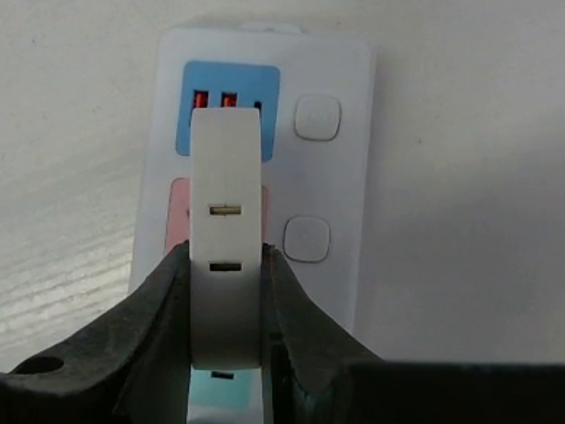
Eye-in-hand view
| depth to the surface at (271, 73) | 194 mm |
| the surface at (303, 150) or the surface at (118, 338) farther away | The surface at (303, 150) |
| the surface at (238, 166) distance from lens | 131 mm |
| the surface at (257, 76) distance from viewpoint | 193 mm |
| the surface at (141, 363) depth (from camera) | 79 mm |
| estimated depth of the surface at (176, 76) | 196 mm |
